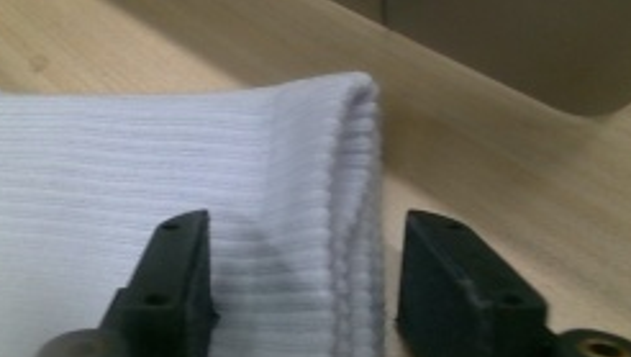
The folded cuff located at (319, 211) and pixel (42, 286): distance, in millimetres? Reply in plain English.
About 52 mm, straight-line.
Distance from camera: which is greater, the folded cuff located at (319, 211) or pixel (498, 345)? Reply in plain English.
Farther: the folded cuff located at (319, 211)
Need depth of pixel (116, 68) from the camera. Answer in millimetres. Reply in plain English.
147 mm.
